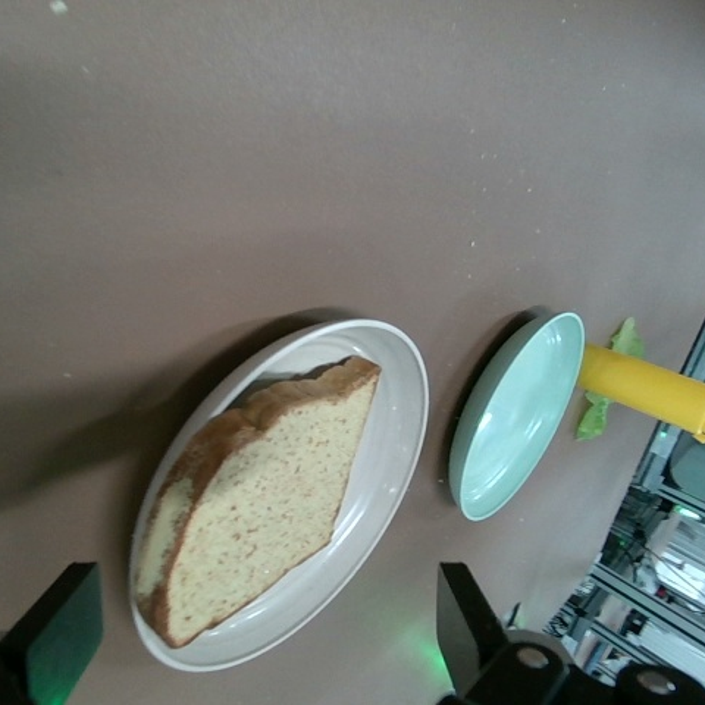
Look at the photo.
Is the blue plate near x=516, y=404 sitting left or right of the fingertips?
right
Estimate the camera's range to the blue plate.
around 0.538 metres
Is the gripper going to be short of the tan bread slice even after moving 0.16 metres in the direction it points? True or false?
false
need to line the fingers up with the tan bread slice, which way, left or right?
left
